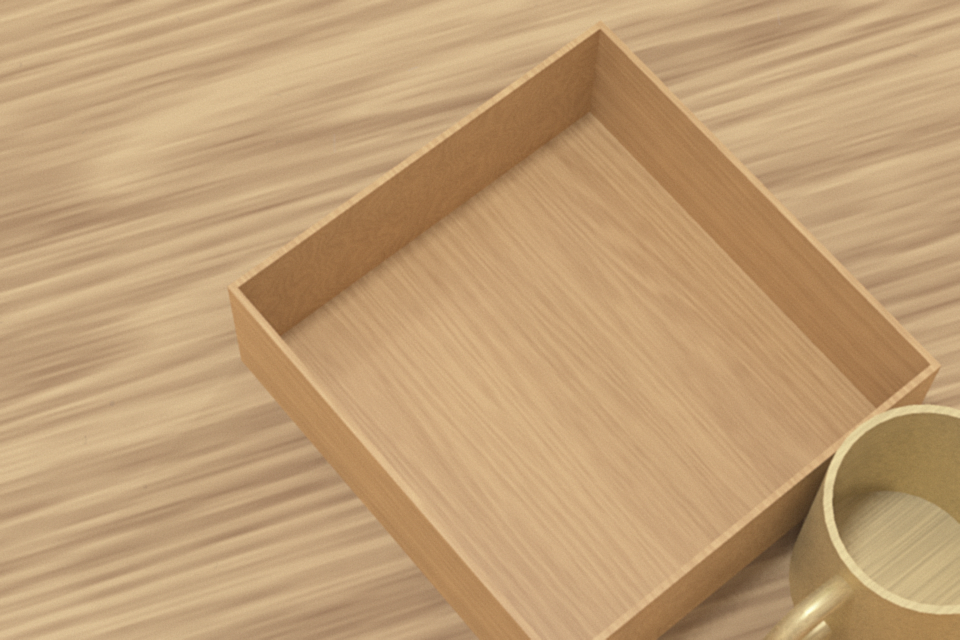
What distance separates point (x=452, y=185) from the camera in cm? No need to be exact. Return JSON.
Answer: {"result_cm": 91}
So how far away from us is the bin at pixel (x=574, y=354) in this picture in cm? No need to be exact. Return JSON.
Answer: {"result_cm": 91}
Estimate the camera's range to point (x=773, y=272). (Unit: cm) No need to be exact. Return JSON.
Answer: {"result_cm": 90}
